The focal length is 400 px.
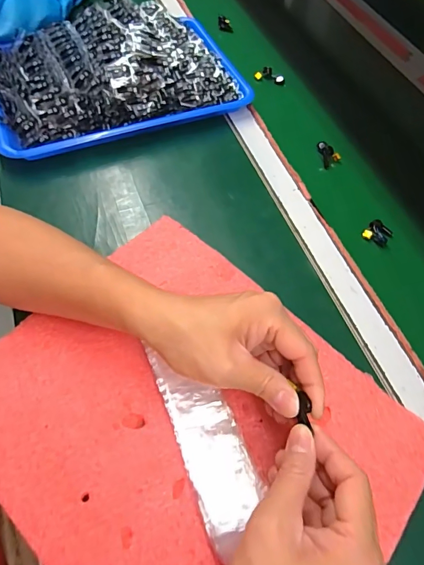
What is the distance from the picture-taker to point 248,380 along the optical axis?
0.30 m

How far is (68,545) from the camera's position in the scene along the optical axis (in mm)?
326

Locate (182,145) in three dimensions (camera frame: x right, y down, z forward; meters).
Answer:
(-0.039, -0.190, 0.539)

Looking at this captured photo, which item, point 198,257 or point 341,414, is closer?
point 341,414

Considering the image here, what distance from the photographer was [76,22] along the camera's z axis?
1.805ft

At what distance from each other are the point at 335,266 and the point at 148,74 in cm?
33.3

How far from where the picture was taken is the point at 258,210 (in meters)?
0.47

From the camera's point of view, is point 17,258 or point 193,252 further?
point 193,252

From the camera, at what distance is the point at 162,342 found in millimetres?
308

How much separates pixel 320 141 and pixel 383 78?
3.350ft

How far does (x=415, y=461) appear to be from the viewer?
13.65 inches

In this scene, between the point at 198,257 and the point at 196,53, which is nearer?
the point at 198,257

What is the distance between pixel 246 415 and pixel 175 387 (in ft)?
0.22

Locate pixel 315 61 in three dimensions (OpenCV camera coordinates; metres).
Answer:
(0.394, -0.849, 1.405)

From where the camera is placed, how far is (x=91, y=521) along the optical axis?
333 millimetres

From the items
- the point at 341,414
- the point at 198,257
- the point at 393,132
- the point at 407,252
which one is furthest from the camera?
the point at 393,132

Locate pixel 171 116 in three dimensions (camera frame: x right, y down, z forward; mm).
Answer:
(-52, -221, 518)

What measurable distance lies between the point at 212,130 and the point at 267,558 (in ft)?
1.58

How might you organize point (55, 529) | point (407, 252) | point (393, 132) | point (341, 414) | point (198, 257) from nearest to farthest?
point (55, 529) < point (341, 414) < point (198, 257) < point (407, 252) < point (393, 132)

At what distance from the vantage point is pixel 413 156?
1318mm

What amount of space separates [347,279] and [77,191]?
0.33 meters

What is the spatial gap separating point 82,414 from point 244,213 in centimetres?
25.8

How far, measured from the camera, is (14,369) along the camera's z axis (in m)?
0.38
